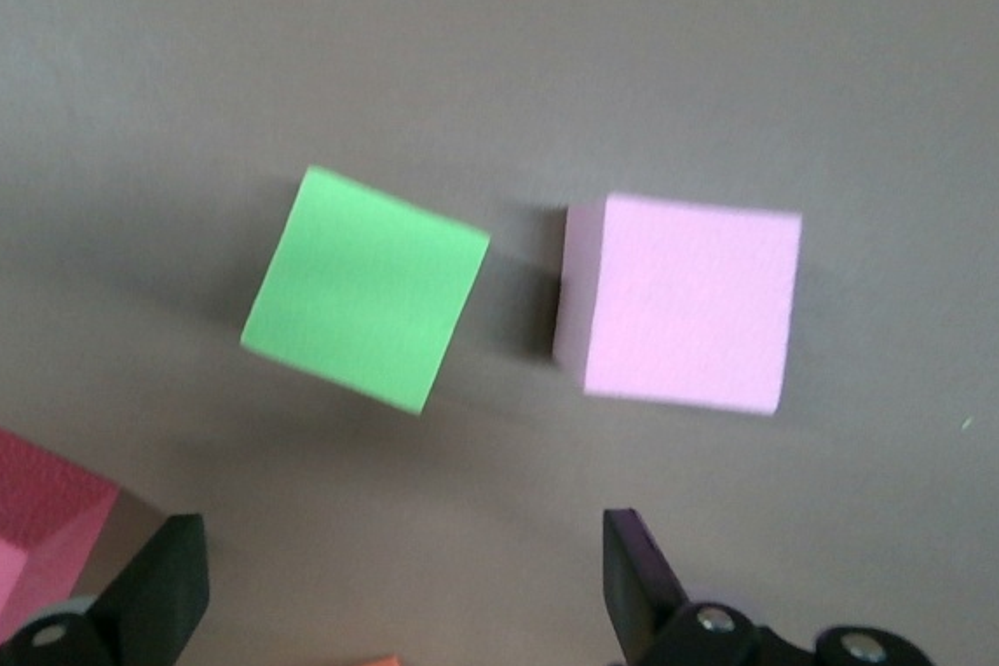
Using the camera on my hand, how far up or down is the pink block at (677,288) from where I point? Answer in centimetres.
5.2cm up
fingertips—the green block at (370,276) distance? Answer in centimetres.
About 6.7cm
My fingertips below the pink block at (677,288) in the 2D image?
Yes
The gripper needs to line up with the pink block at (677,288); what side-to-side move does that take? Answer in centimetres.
7.6cm right
